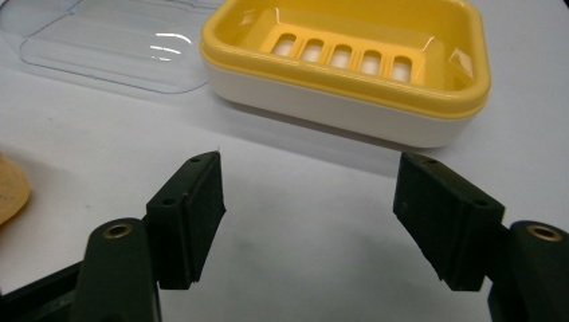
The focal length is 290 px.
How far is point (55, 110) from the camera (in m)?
0.154
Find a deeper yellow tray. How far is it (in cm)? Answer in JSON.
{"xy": [389, 54], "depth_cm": 17.0}
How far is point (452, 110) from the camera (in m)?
0.113
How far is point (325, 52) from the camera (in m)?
0.172
